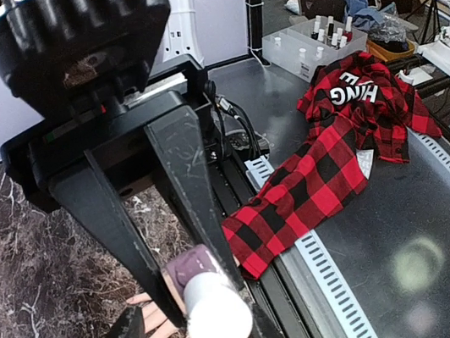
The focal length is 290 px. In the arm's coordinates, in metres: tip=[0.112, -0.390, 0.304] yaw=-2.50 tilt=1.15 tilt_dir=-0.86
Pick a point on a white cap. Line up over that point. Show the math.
White cap: at (219, 315)
Spot straight below the gripper: (192, 318)
Offset right in the picture ~ 0.011 m
Offset up in the picture ~ -0.007 m
Picture right, in the arm's axes = (cos(yaw), sin(yaw)) = (cos(-2.50), sin(-2.50)) = (-0.801, -0.598)
Picture up, in the arm's axes = (-sin(yaw), cos(yaw)) = (0.598, -0.801)
Move = offset right * picture right + offset up * picture up = 0.011 * (-0.801, -0.598) + (-0.007) * (0.598, -0.801) = (-0.013, -0.001) m
New position = tip + move = (0.112, -0.390) + (-0.013, -0.001) = (0.099, -0.391) m
Length of the move = sqrt((-0.013)**2 + (-0.001)**2) = 0.013 m
Already lined up (within 0.02 m)? 0.013 < 0.02, so yes
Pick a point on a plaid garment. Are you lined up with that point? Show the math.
Plaid garment: at (322, 178)
Spot straight below the gripper: (192, 318)
Offset right in the picture ~ 0.177 m
Offset up in the picture ~ 0.250 m
Picture right, in the arm's axes = (cos(yaw), sin(yaw)) = (cos(-2.50), sin(-2.50)) = (-0.801, -0.598)
Picture up, in the arm's axes = (-sin(yaw), cos(yaw)) = (0.598, -0.801)
Move = offset right * picture right + offset up * picture up = 0.177 * (-0.801, -0.598) + 0.250 * (0.598, -0.801) = (0.008, -0.306) m
New position = tip + move = (0.112, -0.390) + (0.008, -0.306) = (0.120, -0.696) m
Length of the move = sqrt(0.008**2 + (-0.306)**2) = 0.306 m
Lined up (within 0.02 m)? 0.306 >= 0.02, so no
